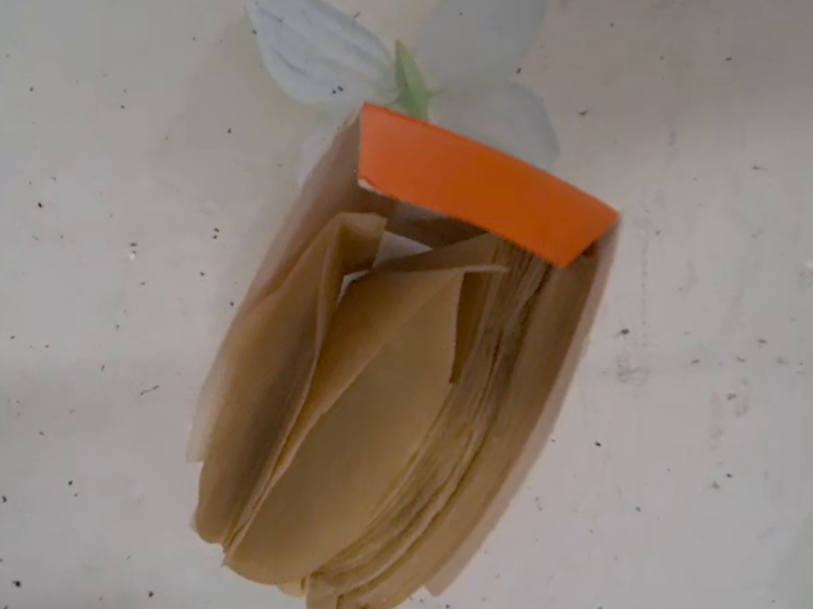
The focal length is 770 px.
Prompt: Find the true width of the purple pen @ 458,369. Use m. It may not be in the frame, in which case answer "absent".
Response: absent

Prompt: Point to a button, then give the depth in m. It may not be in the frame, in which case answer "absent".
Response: absent

